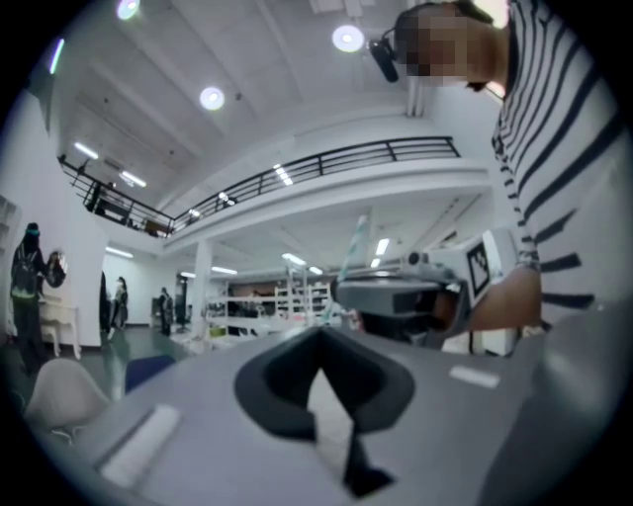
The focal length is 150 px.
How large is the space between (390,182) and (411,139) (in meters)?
1.43

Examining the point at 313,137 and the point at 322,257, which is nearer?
the point at 313,137

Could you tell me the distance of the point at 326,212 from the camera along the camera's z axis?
2.18m

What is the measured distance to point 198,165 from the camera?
410.5cm

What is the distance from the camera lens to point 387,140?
2211 mm

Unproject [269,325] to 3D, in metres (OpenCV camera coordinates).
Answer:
(-0.715, 1.143, 2.117)

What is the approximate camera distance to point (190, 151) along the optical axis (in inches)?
148.28

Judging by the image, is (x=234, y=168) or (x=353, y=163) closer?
(x=353, y=163)

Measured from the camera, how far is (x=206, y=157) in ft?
13.10

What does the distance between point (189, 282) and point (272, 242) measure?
593.7cm

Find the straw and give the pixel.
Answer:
(355, 242)

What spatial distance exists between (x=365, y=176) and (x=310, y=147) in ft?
6.45

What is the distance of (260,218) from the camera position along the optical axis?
91.84 inches

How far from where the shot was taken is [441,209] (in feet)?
8.61

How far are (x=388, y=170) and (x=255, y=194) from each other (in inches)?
98.72

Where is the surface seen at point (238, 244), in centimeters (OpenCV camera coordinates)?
(-210.4, -20.8, 381.2)

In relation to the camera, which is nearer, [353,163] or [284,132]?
[353,163]

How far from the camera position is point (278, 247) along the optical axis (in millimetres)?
4161
